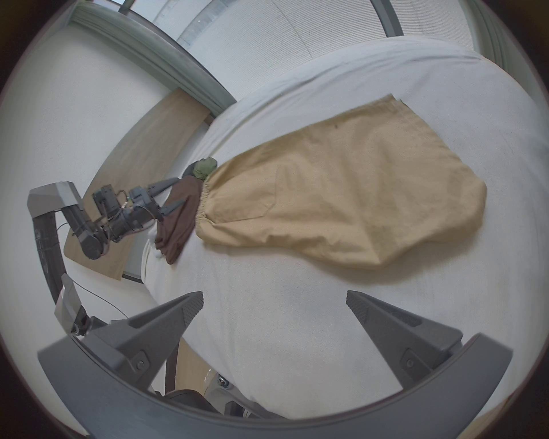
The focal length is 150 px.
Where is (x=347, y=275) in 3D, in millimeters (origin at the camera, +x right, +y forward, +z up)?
(81, 149, -62)

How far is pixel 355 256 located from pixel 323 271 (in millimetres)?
41

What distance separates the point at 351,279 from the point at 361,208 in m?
0.086

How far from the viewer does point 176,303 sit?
0.064 metres

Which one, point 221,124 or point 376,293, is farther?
point 221,124

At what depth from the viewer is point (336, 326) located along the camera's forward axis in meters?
0.130

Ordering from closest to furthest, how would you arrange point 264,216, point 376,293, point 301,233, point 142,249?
point 376,293, point 301,233, point 264,216, point 142,249

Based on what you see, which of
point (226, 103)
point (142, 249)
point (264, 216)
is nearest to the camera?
point (264, 216)

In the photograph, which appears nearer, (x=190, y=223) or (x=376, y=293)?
(x=376, y=293)

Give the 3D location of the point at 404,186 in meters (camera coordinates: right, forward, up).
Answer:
(0.159, 0.143, 0.041)

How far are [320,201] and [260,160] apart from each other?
16.4cm

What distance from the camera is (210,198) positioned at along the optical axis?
328mm

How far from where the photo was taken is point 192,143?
1.062m

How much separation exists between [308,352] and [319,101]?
0.508 m

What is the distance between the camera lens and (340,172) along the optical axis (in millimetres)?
207

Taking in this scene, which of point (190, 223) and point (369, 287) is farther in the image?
point (190, 223)

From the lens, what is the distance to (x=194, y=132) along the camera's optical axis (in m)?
1.089

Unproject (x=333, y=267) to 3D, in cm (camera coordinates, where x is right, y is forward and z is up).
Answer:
(7.0, 16.2, -5.6)

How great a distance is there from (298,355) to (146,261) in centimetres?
87.6

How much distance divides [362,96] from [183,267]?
62.1 centimetres

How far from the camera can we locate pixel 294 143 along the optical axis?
265 mm

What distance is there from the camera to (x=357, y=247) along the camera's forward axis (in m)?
0.154

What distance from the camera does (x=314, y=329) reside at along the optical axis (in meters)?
0.141
